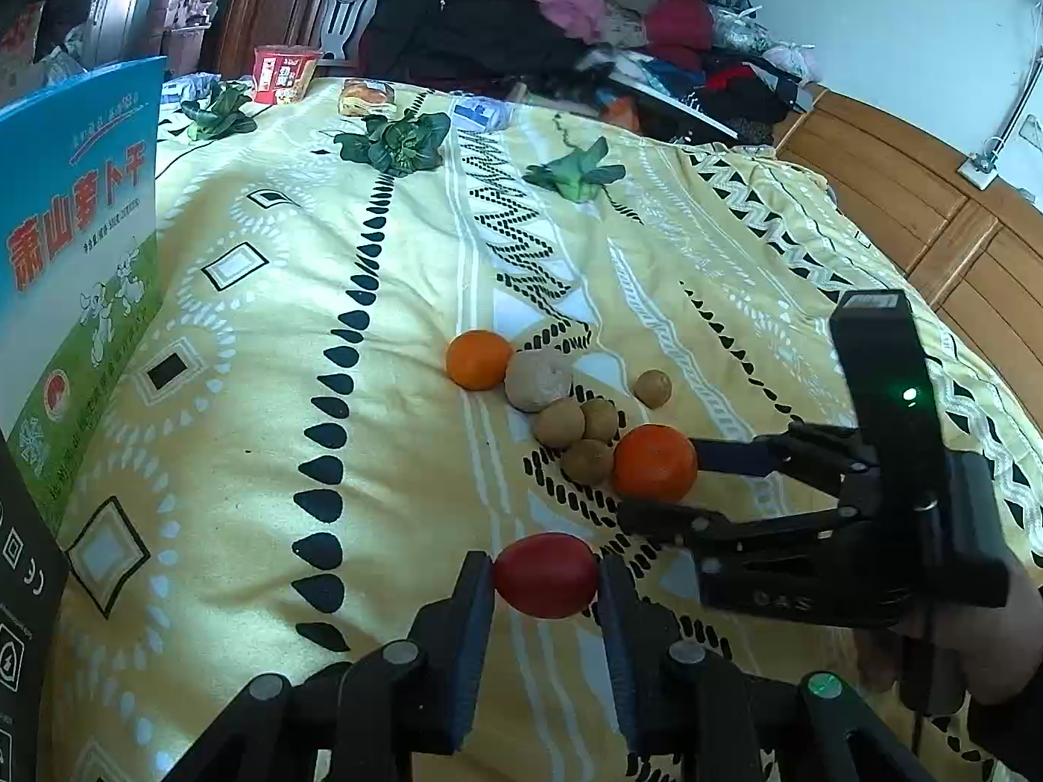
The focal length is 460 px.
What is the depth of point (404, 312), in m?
0.252
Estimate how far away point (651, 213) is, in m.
0.600
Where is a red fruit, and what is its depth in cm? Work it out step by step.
Pixel: (547, 575)
Edge pixels: (546, 533), (546, 619)
Size in the image = 619 - 533 = 86 px
True size: about 2.2 cm
Depth = focal length * true size / size in the image = 460 * 2.2 / 86 = 11.8 cm
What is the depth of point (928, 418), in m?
0.107
